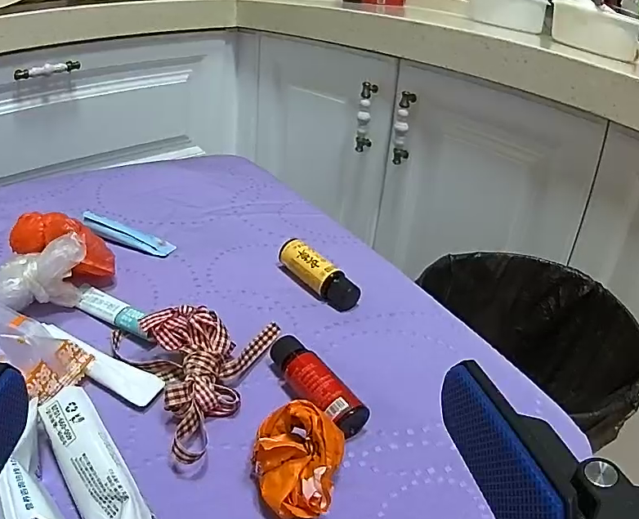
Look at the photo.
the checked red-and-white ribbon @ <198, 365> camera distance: 26.4 cm
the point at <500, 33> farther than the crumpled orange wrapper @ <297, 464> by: 65.9 cm
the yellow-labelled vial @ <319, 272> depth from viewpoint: 36.3 cm
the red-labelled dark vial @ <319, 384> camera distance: 26.7 cm
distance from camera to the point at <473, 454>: 10.0 cm
